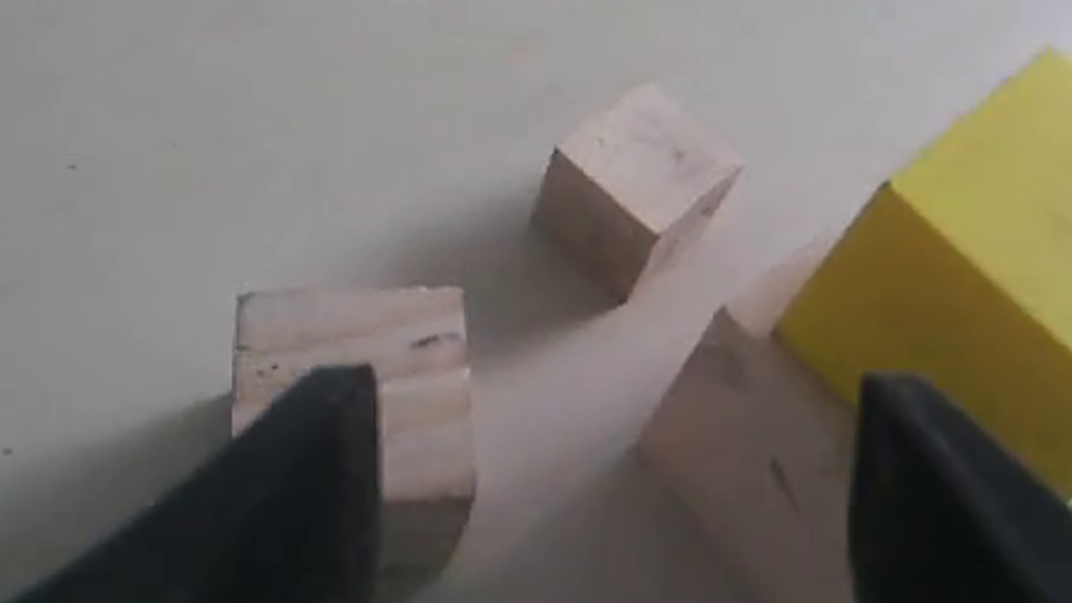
> If this image were projected onto a thin translucent screen, which side of the small wooden cube located at (636, 181) would the yellow cube located at (1053, 264) seem to be on, right or left, to someone standing beside the projector?
right
> Suppose a cable pulls the yellow cube located at (1053, 264) and the small wooden cube located at (636, 181) toward the lens at the same speed. Does the yellow cube located at (1053, 264) arrive first?
yes
> A robot must accept the correct claim about distance to the camera. Which does it accept: the small wooden cube located at (636, 181) is nearer or the yellow cube located at (1053, 264) is nearer?
the yellow cube is nearer
